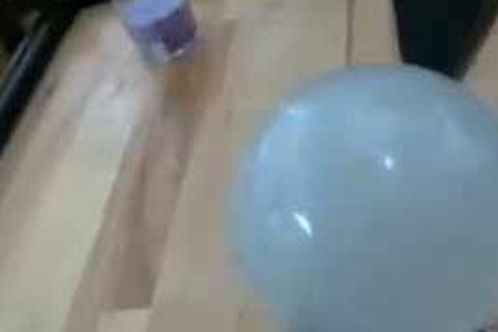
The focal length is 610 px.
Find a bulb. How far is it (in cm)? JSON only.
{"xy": [377, 204], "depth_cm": 11.0}
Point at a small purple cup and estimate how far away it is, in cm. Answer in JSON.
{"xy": [153, 10], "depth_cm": 41.4}
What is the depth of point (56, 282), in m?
0.320
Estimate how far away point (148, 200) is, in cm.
34.0
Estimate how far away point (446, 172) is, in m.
0.111
